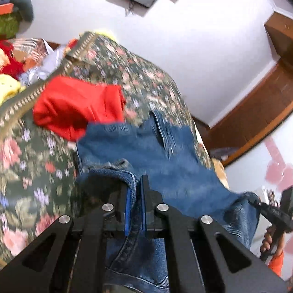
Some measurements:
- If you stretched a string from the dark green floral bedspread seen at 20,170 straight to the denim jacket seen at 158,157, how long would it be?
- Approximately 0.305 metres.
- Estimate how far from the lens the spot at 148,43 is.
- About 1.165 metres from the camera.
- How far is it from the spot at 206,190 over to the spot at 95,142?
- Estimated: 0.309 metres.
- What is the distance between the camera and the denim jacket seen at 158,157?
- Its depth is about 0.352 metres.
- What is the distance between the camera and the dark green floral bedspread seen at 20,170?
- It's roughly 0.163 metres from the lens.
- What's the distance from my viewpoint to the spot at 206,190?
- Maybe 0.354 metres.
